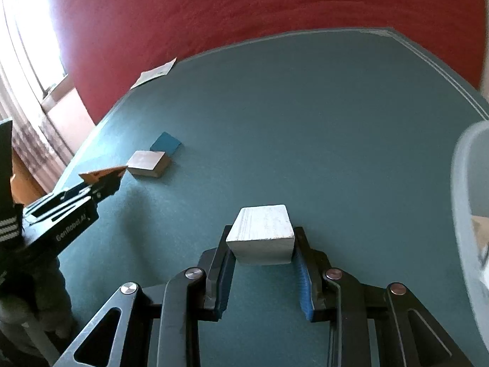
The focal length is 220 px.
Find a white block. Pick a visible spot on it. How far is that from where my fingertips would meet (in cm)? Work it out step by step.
Where the fingertips would meet: at (263, 234), depth ≈ 12.9 cm
White block: at (261, 236), depth ≈ 9.6 cm
Forward = object depth − fingertip depth = 9.6 − 12.9 = -3.3 cm
Right of the fingertips ≈ -0.1 cm
Down from the fingertips ≈ -0.8 cm
Total distance = √(forward² + right² + down²) = √((-3.3)² + (-0.1)² + (-0.8)²) = 3.4 cm
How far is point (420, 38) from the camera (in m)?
0.419
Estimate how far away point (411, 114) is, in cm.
18.0
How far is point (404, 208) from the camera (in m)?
0.123
